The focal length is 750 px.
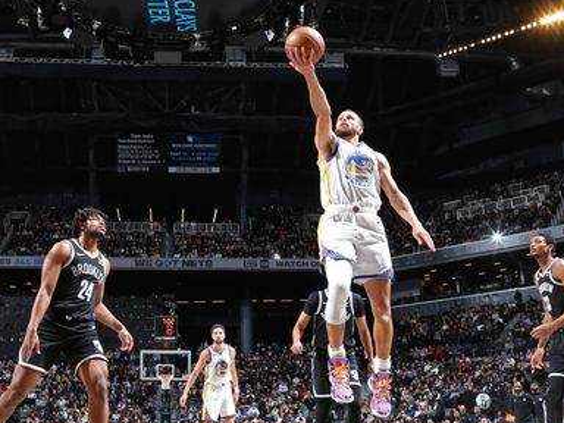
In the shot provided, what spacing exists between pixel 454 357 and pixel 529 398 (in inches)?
723

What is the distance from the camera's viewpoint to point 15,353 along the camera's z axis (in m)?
32.9

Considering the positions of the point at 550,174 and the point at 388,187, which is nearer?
the point at 388,187

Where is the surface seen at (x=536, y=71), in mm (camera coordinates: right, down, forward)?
(9205, -5189, 28554)

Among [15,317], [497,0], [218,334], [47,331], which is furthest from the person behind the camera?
[15,317]

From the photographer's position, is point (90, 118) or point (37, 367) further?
point (90, 118)

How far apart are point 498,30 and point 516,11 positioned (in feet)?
5.03

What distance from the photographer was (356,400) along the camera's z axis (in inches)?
254

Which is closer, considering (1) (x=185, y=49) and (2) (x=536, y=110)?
(1) (x=185, y=49)

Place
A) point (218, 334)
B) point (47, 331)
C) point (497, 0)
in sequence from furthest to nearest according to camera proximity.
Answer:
point (497, 0)
point (218, 334)
point (47, 331)

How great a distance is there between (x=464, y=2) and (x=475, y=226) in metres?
12.1

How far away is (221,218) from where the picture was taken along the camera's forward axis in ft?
128

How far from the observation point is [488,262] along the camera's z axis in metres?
36.7

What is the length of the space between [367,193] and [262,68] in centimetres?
2135

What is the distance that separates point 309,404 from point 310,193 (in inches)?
625

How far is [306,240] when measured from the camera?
121ft

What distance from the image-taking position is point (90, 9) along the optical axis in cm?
1223

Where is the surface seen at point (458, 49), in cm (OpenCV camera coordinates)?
(612, -572, 2688)

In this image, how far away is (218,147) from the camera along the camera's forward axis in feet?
109

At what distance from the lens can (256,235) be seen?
36.8 meters

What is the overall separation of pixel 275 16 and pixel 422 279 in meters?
28.0

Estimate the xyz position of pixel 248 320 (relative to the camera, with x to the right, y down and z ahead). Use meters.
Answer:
(-1.65, 5.15, 36.12)

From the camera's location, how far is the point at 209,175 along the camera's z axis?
124ft
